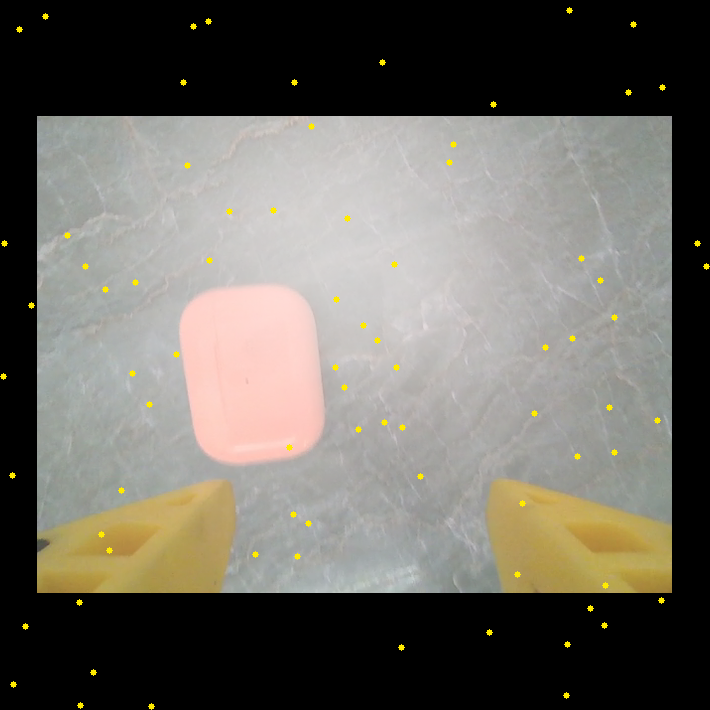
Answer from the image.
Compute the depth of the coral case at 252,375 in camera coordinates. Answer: About 12.4 cm
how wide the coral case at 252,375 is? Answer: About 4.4 cm
